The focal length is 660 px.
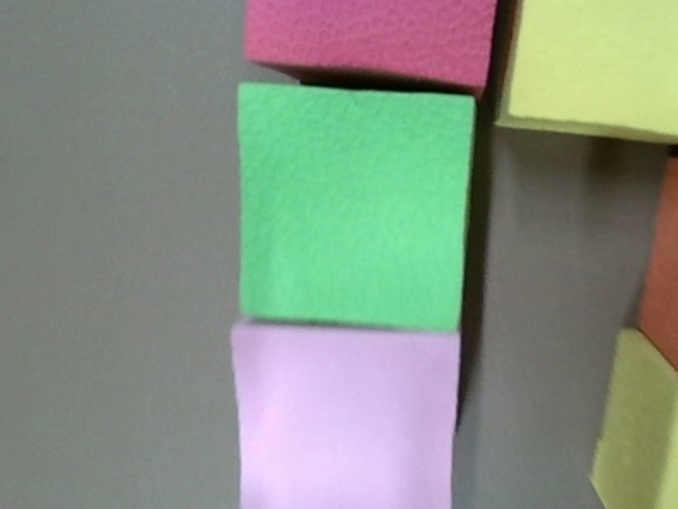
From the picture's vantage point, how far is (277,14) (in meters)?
0.168

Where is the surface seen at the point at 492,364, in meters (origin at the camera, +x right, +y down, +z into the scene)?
(0.055, 0.039, 0.231)

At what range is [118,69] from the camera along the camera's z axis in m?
0.236

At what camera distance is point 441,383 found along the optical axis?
0.567 feet

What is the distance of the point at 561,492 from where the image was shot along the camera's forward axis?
0.771 ft

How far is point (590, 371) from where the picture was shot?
0.740ft

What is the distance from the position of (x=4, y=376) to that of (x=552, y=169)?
0.218 meters

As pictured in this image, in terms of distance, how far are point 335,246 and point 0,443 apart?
18.2 centimetres

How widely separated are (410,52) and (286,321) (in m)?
0.076

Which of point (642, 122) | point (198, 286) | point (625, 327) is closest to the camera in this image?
point (642, 122)

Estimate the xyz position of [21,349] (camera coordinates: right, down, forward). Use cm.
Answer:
(-12.0, 3.6, 26.1)

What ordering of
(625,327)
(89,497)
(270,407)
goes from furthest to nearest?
(89,497) → (625,327) → (270,407)

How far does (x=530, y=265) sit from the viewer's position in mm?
223

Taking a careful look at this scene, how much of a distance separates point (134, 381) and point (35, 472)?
6.0 centimetres

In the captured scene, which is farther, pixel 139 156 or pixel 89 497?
pixel 89 497

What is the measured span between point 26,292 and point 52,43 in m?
0.089

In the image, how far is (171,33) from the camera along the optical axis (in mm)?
231

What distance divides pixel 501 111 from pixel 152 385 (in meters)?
0.162

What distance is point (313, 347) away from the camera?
17.7 cm

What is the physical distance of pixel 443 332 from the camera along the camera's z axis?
0.560ft

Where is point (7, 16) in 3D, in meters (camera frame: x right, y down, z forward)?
(-0.110, -0.079, 0.240)

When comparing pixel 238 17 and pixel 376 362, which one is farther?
pixel 238 17

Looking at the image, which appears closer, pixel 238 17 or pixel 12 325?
pixel 238 17
